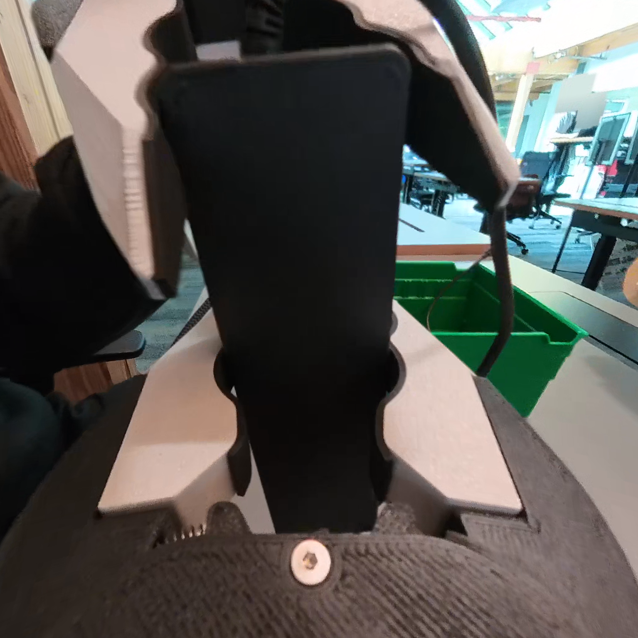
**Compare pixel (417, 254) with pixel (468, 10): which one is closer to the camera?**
pixel (417, 254)

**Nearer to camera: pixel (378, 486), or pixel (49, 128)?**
pixel (378, 486)

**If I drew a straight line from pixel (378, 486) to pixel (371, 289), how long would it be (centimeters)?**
4.7

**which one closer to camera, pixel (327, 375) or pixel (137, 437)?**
pixel (137, 437)

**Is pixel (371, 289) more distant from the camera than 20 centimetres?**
no

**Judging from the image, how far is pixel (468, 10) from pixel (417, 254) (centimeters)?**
605.8

